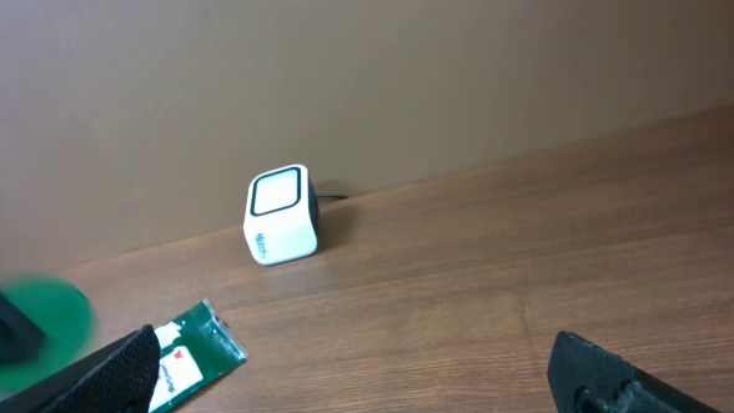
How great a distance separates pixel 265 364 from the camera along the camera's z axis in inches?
14.52

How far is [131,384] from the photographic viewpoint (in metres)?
0.082

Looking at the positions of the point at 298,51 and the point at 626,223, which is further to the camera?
the point at 298,51

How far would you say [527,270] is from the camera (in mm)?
380

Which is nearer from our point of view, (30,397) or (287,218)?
(30,397)

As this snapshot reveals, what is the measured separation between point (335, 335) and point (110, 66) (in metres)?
0.502

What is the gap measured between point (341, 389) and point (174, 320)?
25.7cm

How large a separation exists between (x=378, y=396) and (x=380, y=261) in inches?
7.01

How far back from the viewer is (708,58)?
523mm

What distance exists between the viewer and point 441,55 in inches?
21.13

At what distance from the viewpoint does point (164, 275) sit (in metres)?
0.593

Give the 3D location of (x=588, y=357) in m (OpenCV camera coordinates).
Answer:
(0.044, 0.030, 0.082)

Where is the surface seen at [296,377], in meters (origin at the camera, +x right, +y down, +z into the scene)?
(-0.061, 0.146, 0.345)

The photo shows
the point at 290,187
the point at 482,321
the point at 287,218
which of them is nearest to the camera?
the point at 482,321

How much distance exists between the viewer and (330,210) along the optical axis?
2.045 ft

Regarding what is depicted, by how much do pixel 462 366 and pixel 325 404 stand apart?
10.9 centimetres

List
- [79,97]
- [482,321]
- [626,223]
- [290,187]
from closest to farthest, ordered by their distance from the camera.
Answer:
[482,321], [626,223], [290,187], [79,97]

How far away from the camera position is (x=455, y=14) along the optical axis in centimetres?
51.2

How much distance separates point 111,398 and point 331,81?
52.8 centimetres

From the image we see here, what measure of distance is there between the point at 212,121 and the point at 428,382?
0.478 metres

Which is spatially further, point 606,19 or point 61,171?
point 61,171

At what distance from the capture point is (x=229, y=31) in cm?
53.4

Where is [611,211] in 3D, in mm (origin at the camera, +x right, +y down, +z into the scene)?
(251, 5, 422)
